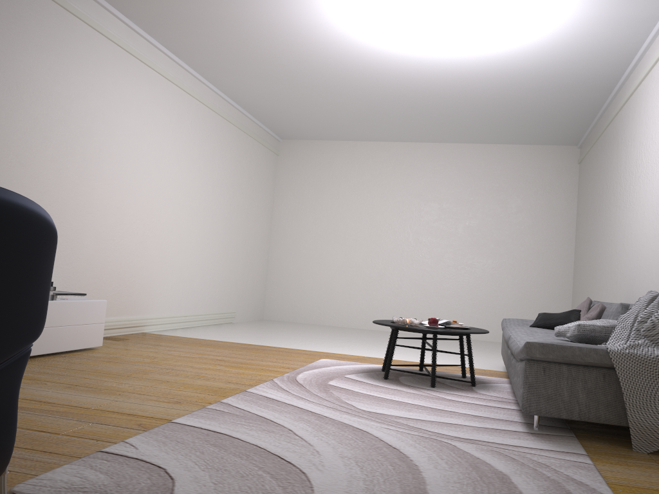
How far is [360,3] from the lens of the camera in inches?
198

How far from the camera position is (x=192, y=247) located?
7.40m

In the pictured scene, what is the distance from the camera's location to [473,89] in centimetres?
695

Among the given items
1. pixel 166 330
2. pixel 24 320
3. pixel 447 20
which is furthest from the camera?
pixel 166 330

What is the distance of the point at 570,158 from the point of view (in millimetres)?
9090

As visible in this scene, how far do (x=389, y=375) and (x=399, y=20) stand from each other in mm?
3228

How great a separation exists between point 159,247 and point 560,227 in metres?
6.06

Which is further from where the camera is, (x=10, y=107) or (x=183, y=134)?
(x=183, y=134)

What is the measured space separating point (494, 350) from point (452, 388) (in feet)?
12.1

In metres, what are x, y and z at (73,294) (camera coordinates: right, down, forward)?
(-2.24, 0.37, 4.57)

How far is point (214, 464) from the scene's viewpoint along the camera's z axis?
215cm

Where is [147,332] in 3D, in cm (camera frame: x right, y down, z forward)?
(-234, 97, 650)

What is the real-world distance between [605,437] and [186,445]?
222cm

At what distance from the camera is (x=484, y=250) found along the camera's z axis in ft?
30.4

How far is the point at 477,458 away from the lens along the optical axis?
2500 millimetres

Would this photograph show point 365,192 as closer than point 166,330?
No

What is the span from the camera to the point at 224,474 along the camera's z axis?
6.72ft

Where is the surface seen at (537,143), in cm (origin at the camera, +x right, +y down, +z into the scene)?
(295, -167, 911)

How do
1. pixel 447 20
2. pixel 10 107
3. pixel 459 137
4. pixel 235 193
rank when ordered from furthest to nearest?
pixel 459 137 → pixel 235 193 → pixel 447 20 → pixel 10 107

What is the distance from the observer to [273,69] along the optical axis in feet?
22.3

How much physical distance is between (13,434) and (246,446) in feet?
5.89

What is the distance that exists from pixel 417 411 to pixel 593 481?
1.21 metres

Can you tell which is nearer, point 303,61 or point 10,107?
point 10,107
